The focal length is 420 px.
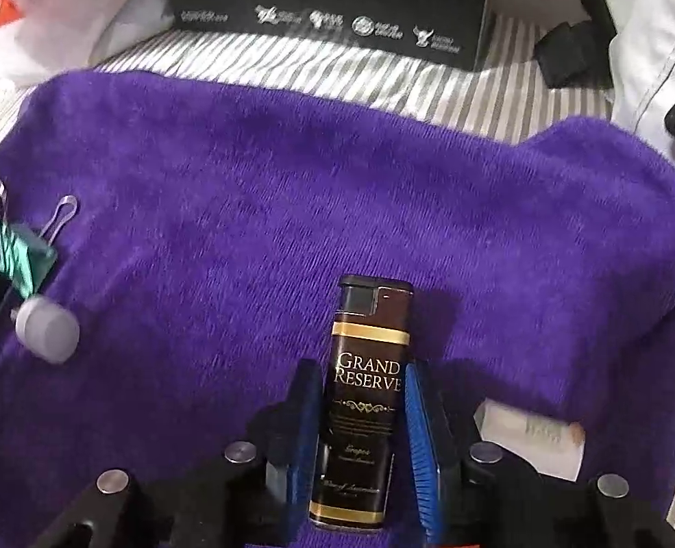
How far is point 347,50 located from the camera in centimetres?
22.5

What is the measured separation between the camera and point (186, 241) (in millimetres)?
170

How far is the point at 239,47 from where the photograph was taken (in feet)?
0.781

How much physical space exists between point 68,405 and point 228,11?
241 millimetres

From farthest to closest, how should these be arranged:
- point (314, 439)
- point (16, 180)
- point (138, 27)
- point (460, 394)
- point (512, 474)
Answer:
point (138, 27) → point (16, 180) → point (460, 394) → point (314, 439) → point (512, 474)

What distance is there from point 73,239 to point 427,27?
211mm

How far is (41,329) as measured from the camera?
13.7cm

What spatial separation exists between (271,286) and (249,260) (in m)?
0.015

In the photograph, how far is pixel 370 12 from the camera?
0.648 ft

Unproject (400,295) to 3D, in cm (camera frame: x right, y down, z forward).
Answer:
(1.9, 0.7, 12.8)

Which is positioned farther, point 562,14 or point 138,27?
point 138,27

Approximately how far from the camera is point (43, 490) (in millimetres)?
128

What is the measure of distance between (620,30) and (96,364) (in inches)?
10.69

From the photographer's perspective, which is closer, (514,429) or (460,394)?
(514,429)

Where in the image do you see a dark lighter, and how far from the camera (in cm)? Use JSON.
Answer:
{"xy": [366, 409], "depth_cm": 11.9}

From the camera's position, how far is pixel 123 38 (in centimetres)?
24.6

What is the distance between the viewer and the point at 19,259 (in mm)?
159

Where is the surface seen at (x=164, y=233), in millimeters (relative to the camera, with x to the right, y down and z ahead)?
(-76, -17, 173)
